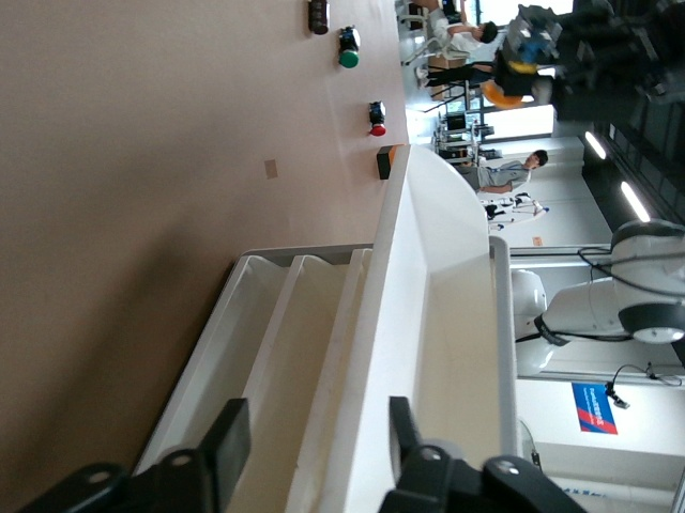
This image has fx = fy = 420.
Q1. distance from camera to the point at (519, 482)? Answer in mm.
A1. 100 millimeters.

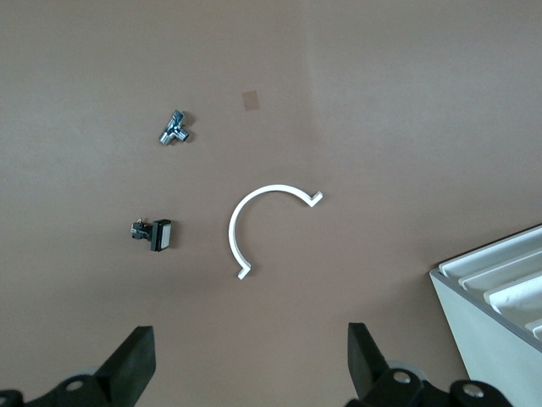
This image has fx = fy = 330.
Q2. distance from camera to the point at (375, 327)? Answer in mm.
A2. 586 millimeters.

